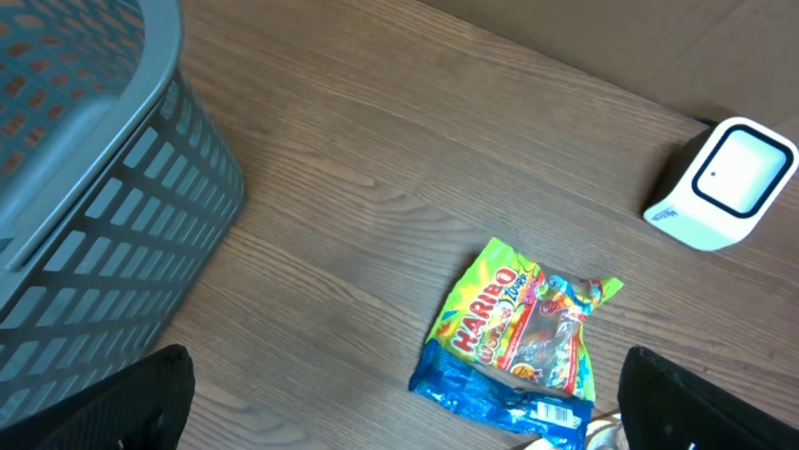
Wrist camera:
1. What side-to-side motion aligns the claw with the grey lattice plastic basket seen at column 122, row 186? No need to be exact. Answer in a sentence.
I'd say 165 millimeters to the left.
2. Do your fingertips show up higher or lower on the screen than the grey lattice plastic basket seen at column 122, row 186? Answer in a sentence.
The fingertips are lower in the picture.
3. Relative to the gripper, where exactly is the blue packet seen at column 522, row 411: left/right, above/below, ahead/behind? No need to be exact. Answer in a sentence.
Move 122 millimeters to the right, 271 millimeters down and 209 millimeters forward.
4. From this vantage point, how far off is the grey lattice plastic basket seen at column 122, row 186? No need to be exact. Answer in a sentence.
It's about 240 millimeters away.
